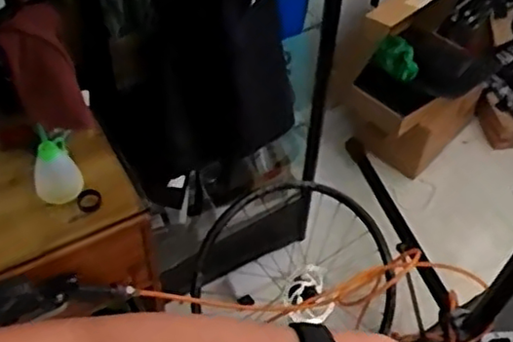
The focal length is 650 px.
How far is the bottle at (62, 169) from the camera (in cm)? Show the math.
Edges: (61, 137), (57, 205)
True span ≈ 10.2 cm
Span in pixels = √((61 - 57)² + (205 - 137)²) = 68 px
Distance = focal length × true span / span in pixels = 650 × 10.2 / 68 = 97.5 cm
